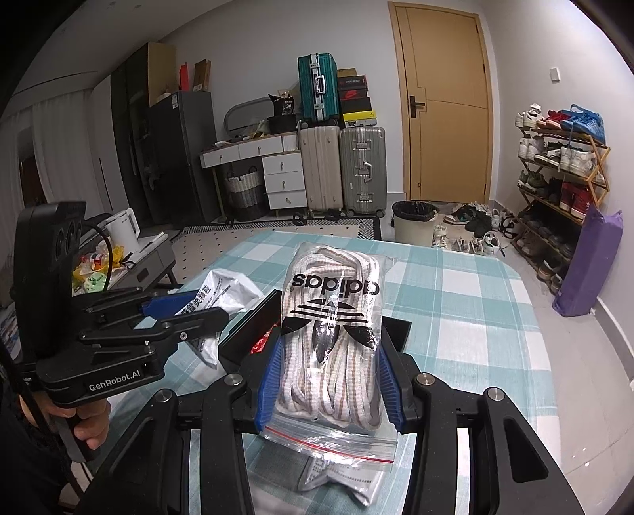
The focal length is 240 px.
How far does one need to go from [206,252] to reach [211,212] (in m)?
0.727

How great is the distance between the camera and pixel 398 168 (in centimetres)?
214.2

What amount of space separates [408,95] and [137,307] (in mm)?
2448

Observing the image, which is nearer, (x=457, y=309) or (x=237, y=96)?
(x=457, y=309)

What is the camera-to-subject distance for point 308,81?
143.4 cm

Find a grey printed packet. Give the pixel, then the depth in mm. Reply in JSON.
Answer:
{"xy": [345, 479], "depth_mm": 154}

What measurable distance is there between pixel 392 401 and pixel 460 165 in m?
2.549

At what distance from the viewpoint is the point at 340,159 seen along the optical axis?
175.5cm

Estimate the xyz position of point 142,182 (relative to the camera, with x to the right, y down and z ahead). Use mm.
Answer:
(-2184, -1072, 2071)

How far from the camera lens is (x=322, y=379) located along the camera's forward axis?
0.098 m

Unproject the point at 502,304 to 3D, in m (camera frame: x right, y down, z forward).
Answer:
(0.303, 0.053, 0.345)

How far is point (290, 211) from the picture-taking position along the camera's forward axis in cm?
213.0

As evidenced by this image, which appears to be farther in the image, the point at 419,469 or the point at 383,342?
the point at 383,342

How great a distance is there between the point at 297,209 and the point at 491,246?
1.574 metres

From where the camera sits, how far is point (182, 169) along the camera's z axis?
187.4 cm

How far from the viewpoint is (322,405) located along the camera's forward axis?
0.092 meters

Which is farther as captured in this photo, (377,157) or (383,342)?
(377,157)

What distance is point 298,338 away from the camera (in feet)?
0.361

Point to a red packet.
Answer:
(260, 344)
